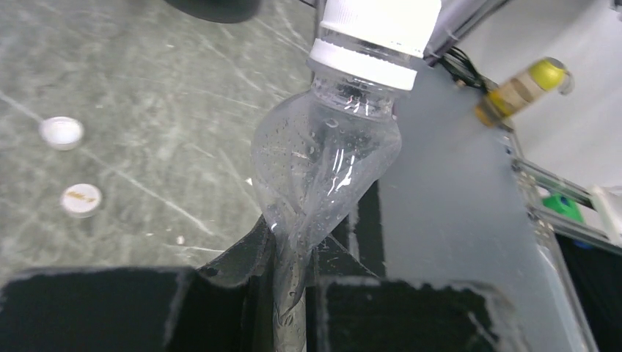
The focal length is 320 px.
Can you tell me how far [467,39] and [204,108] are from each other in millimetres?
880

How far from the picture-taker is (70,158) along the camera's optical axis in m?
0.304

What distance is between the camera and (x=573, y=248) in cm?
70.5

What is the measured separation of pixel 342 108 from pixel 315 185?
2.2 cm

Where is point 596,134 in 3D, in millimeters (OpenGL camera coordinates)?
(1308, 198, -1430)

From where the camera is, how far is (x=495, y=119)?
73.8cm

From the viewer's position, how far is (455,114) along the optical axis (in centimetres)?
69.9

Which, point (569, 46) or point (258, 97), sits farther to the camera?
point (569, 46)

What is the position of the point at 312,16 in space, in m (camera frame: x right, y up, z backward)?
(0.004, 0.315, -0.615)

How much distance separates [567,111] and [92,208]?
1.783 m

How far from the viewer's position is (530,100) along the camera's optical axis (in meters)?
0.677

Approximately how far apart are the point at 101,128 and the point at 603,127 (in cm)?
187.4

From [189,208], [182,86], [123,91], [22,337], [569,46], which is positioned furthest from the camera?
[569,46]

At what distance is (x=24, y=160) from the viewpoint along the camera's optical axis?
285 mm

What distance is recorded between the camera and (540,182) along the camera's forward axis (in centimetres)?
72.7

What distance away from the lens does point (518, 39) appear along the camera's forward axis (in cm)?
98.8

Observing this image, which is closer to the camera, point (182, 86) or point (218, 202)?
point (218, 202)
